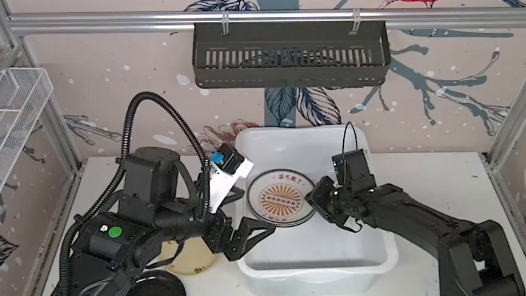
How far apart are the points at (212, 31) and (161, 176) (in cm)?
50.7
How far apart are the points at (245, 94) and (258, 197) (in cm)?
26.4
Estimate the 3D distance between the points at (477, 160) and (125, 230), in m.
1.063
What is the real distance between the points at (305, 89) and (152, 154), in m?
0.654
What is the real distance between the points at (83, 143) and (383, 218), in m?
0.881
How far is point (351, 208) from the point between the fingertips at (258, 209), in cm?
20.0
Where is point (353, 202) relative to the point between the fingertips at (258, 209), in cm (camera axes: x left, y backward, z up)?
-17.2, -10.1, 1.2
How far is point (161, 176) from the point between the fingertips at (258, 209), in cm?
20.1
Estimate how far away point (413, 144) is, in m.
1.252
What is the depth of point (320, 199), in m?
0.939
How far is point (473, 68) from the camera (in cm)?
107.2
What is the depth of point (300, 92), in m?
1.127
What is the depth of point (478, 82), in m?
1.090
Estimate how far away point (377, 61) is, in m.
0.946
